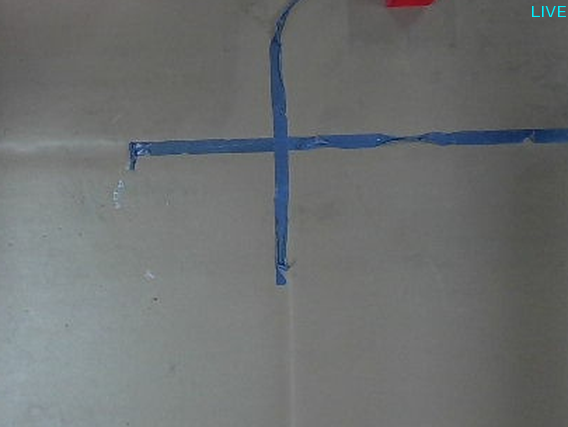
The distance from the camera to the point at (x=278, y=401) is 48 centimetres.
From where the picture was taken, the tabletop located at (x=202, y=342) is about 48 centimetres away.
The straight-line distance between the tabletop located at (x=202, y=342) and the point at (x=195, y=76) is 19 centimetres.
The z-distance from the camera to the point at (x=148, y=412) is 48 centimetres.
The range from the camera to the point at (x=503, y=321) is 49 centimetres.
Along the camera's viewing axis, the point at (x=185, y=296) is 47 centimetres out.
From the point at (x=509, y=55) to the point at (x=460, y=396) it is 25 centimetres.
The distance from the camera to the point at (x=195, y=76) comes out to 47 centimetres.
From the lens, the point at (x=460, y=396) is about 49 centimetres away.
